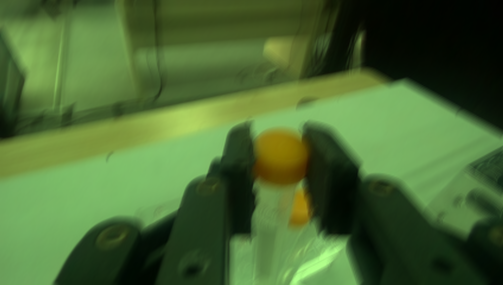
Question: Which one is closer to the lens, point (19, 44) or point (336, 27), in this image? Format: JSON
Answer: {"estimate": "point (336, 27)"}

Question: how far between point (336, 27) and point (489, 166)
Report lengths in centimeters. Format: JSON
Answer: {"estimate_cm": 135.7}

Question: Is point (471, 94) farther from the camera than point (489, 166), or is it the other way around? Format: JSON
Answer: {"estimate": "point (471, 94)"}

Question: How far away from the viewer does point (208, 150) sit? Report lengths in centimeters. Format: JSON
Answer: {"estimate_cm": 35.0}

